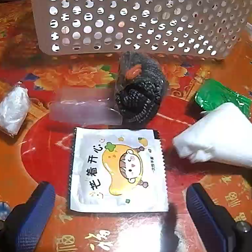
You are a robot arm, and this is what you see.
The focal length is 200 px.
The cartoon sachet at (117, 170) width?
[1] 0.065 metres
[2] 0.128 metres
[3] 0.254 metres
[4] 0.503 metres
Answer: 1
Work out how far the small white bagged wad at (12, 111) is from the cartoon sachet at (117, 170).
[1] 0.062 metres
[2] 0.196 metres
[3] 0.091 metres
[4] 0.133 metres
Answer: 3
